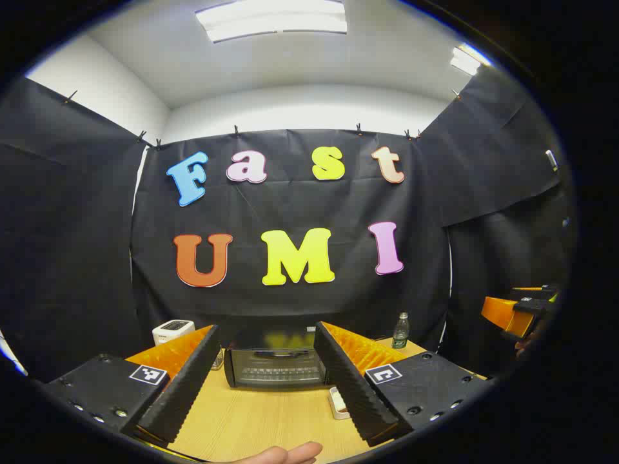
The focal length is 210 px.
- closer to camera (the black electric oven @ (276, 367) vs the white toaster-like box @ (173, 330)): The black electric oven.
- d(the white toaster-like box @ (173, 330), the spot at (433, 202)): 133.5 cm.
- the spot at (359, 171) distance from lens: 106.3 cm.
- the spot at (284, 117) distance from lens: 129.0 cm.
